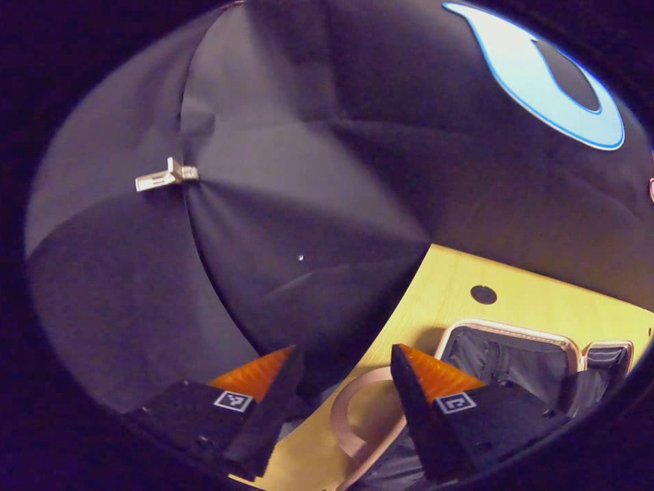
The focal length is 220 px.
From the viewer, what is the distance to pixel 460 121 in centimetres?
18.3

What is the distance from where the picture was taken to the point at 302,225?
341 mm

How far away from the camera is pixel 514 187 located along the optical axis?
0.203m

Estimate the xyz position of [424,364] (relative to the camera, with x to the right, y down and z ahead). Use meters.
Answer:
(0.051, 0.073, 0.093)

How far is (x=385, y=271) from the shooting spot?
1.187ft

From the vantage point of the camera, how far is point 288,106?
25.5 centimetres

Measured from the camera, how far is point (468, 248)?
0.315m

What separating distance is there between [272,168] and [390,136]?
17.7 centimetres

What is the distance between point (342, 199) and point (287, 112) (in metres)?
0.176

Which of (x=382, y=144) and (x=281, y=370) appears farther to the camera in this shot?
(x=382, y=144)

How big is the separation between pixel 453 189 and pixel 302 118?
246 millimetres

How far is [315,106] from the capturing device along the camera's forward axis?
25.2 cm

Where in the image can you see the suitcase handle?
[357, 409]

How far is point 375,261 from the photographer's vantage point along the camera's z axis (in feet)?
1.191

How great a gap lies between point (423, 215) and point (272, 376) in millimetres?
323

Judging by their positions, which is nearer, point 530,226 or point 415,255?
point 530,226

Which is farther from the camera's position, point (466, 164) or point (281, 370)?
point (466, 164)

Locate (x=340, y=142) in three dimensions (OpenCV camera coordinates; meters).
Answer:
(0.016, -0.169, 0.281)
